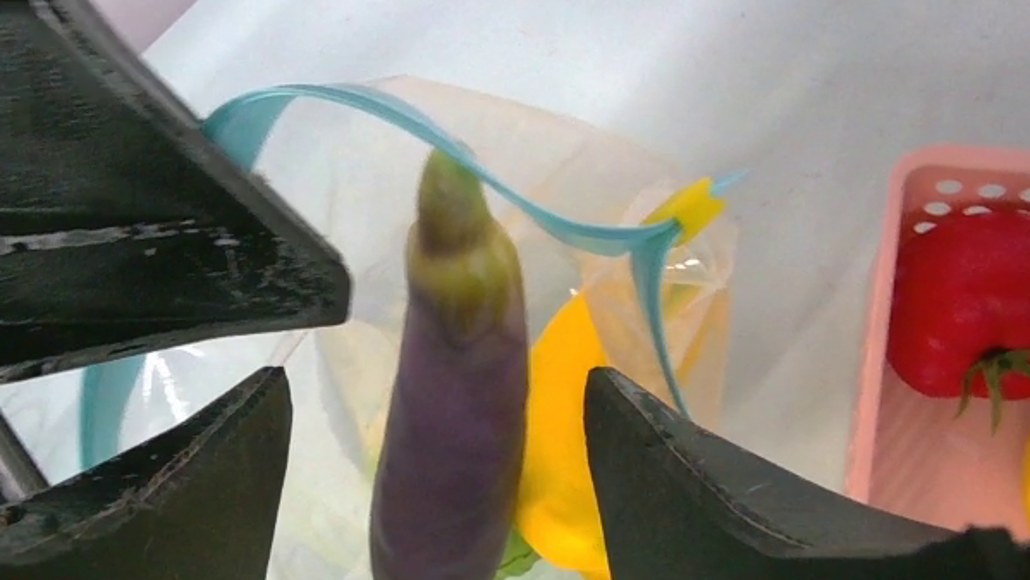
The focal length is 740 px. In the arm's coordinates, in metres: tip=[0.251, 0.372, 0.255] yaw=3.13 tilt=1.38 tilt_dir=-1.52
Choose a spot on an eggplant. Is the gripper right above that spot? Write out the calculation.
Eggplant: at (451, 460)
Where the gripper would land: (594, 559)
Error right in the picture ≈ -0.013 m
Error up in the picture ≈ -0.001 m
Picture right, in the arm's axes = (cos(yaw), sin(yaw)) = (cos(3.13), sin(3.13)) = (-1.000, 0.012)
Picture up, in the arm's axes = (-sin(yaw), cos(yaw)) = (-0.012, -1.000)
Move = error right × picture right + error up × picture up = -0.013 × (-1.000, 0.012) + (-0.001) × (-0.012, -1.000) = (0.013, 0.001) m
Target = tip + move = (0.251, 0.372) + (0.013, 0.001) = (0.264, 0.373) m
Length of the move = √(0.013² + 0.001²) = 0.013 m
Lined up (within 0.02 m)? 0.013 < 0.02, so yes
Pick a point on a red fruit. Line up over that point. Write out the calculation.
Red fruit: at (1008, 320)
Where the gripper would land: (594, 559)
Error right in the picture ≈ 0.172 m
Error up in the picture ≈ 0.068 m
Picture right, in the arm's axes = (cos(yaw), sin(yaw)) = (cos(3.13), sin(3.13)) = (-1.000, 0.012)
Picture up, in the arm's axes = (-sin(yaw), cos(yaw)) = (-0.012, -1.000)
Move = error right × picture right + error up × picture up = 0.172 × (-1.000, 0.012) + 0.068 × (-0.012, -1.000) = (-0.173, -0.066) m
Target = tip + move = (0.251, 0.372) + (-0.173, -0.066) = (0.078, 0.306) m
Length of the move = √((-0.173)² + (-0.066)²) = 0.185 m
Lined up already (within 0.02 m)? 0.185 ≥ 0.02, so no
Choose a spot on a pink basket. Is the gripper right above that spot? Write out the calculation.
Pink basket: at (932, 467)
Where the gripper would land: (594, 559)
Error right in the picture ≈ 0.151 m
Error up in the picture ≈ 0.031 m
Picture right, in the arm's axes = (cos(yaw), sin(yaw)) = (cos(3.13), sin(3.13)) = (-1.000, 0.012)
Picture up, in the arm's axes = (-sin(yaw), cos(yaw)) = (-0.012, -1.000)
Move = error right × picture right + error up × picture up = 0.151 × (-1.000, 0.012) + 0.031 × (-0.012, -1.000) = (-0.151, -0.029) m
Target = tip + move = (0.251, 0.372) + (-0.151, -0.029) = (0.100, 0.343) m
Length of the move = √((-0.151)² + (-0.029)²) = 0.154 m
Lined up (within 0.02 m)? 0.154 ≥ 0.02, so no
